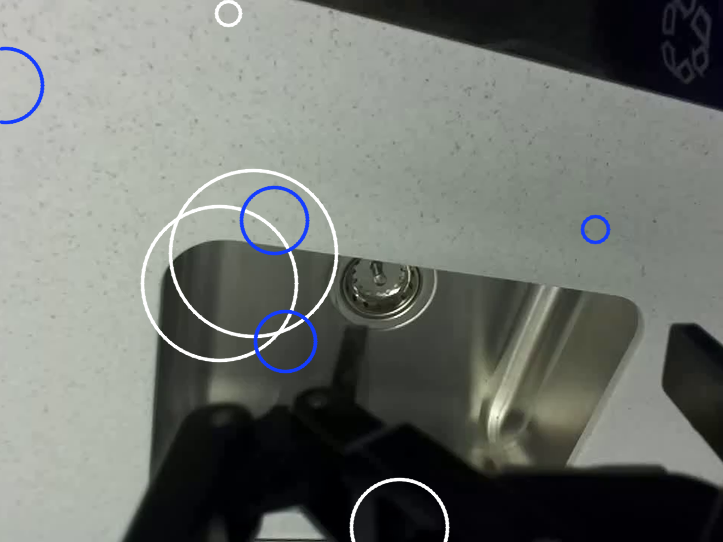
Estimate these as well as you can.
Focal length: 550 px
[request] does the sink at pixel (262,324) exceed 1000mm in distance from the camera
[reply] no
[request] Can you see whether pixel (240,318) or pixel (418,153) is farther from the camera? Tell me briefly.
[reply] For pixel (240,318) versus pixel (418,153), the deeper object is pixel (240,318).
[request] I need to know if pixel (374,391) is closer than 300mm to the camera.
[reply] no
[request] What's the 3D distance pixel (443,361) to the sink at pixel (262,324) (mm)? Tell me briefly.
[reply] The distance from pixel (443,361) to the sink at pixel (262,324) is 211mm.
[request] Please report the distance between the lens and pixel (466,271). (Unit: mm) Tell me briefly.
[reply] Measured from the camera, pixel (466,271) is 401mm away.
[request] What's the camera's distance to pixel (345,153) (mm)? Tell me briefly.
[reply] Seen from the camera, pixel (345,153) lies at a depth of 350mm.
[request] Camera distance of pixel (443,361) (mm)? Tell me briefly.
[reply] The z-distance from the camera to pixel (443,361) is 640mm.
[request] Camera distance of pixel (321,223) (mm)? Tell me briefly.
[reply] The camera sees pixel (321,223) at a depth of 372mm.
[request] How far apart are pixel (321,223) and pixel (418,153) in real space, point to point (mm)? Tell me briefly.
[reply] The distance of pixel (321,223) from pixel (418,153) is about 79mm.
